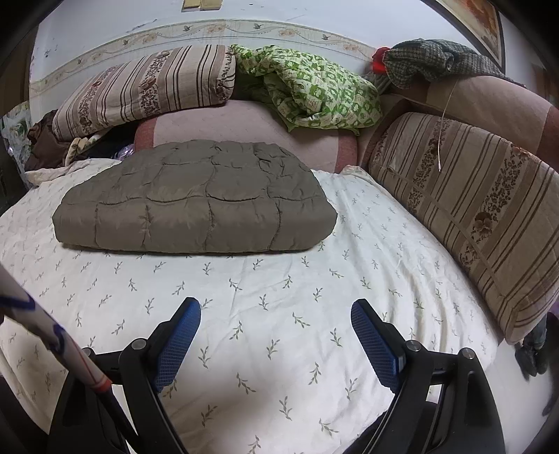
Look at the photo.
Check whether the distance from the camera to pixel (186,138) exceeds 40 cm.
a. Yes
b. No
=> a.
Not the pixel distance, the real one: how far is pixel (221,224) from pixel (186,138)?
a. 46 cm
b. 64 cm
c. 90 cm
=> a.
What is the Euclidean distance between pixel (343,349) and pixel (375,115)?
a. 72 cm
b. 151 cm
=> a.
